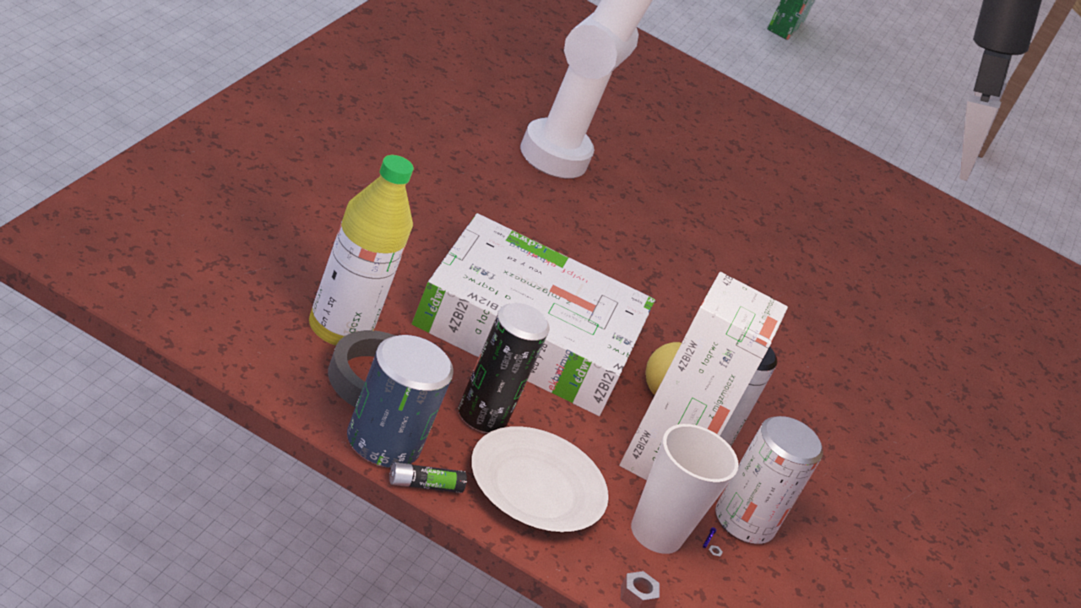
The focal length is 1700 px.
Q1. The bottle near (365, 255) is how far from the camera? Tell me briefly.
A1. 1.66 m, roughly.

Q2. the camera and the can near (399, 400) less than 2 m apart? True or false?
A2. true

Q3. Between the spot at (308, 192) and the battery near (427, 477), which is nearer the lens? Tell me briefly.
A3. The battery near (427, 477), I think.

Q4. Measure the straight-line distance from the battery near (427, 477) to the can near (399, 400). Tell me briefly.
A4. Approximately 0.09 m.

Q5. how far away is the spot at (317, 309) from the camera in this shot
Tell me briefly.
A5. Close to 1.72 m.

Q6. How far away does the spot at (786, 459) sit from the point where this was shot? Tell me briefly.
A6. 1.63 m, roughly.

